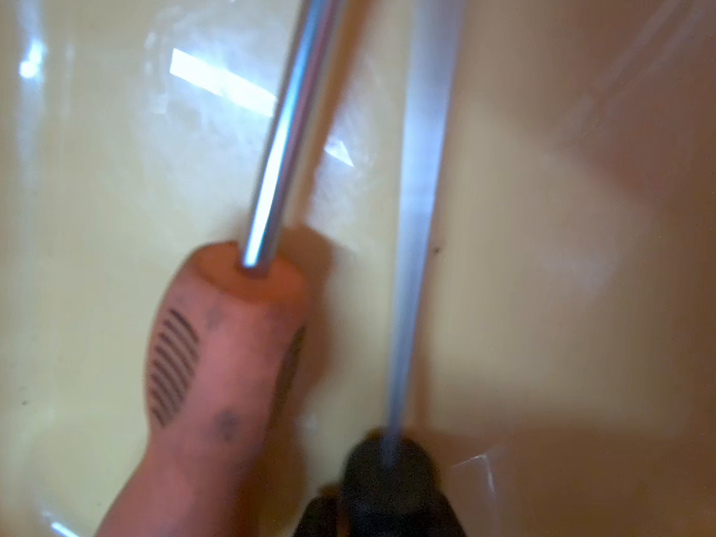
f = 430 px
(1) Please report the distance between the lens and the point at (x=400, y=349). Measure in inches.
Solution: 3.2
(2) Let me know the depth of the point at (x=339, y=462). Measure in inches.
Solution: 3.5
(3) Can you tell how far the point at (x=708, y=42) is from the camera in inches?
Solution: 2.4
